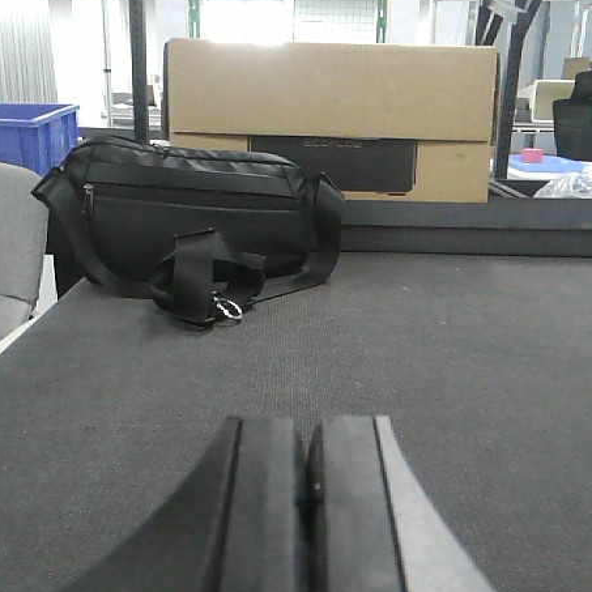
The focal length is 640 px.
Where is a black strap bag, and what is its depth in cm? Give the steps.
Location: (200, 209)
Edges: (57, 219), (338, 251)
Size in the image = sqrt((338 - 57)^2 + (251 - 219)^2) = 283 px
True size: about 32.9 cm
Distance from the camera = focal length * true size / size in the image = 640 * 32.9 / 283 = 74.4 cm
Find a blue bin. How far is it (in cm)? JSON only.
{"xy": [29, 135], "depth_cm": 144.1}
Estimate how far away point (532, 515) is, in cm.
36.8
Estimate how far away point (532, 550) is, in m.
0.34
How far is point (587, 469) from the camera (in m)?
0.41
